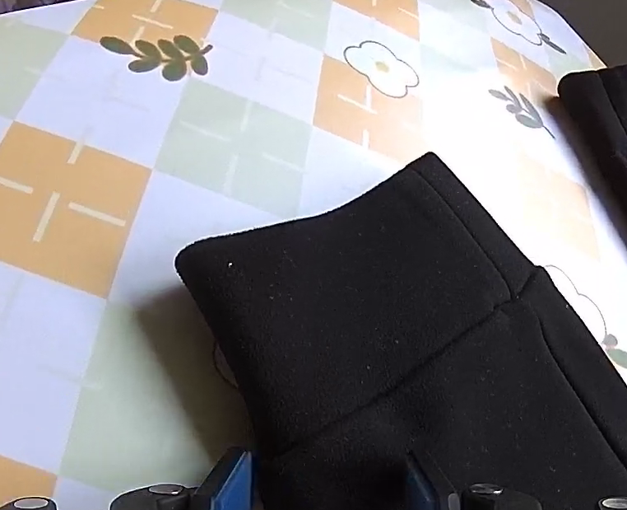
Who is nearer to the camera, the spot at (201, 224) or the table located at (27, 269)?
The table located at (27, 269)
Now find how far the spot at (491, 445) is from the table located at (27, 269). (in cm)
About 14.8 centimetres
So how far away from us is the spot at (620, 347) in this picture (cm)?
About 26.0 centimetres
